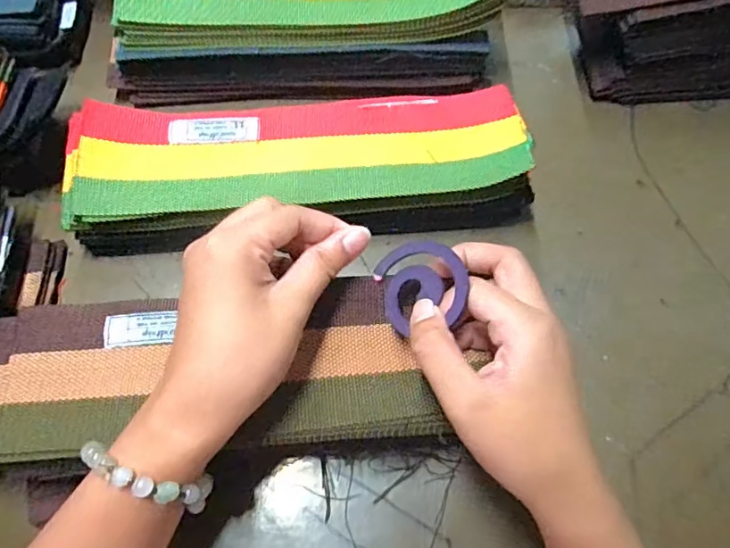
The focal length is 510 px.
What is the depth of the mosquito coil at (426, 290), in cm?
26.4
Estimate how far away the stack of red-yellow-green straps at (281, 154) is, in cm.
36.0
